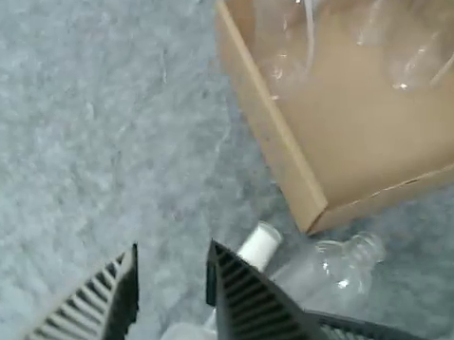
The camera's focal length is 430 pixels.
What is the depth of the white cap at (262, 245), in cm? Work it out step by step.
Real span ≈ 1.8 cm
Edges: (249, 236), (273, 254)
Apparent span = √((273 − 249)² + (254 − 236)²) = 30 px
Distance = focal length × real span / apparent span = 430 × 1.8 / 30 = 25.8 cm
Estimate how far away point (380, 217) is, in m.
0.273
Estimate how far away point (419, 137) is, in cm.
30.2
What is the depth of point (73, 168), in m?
0.306
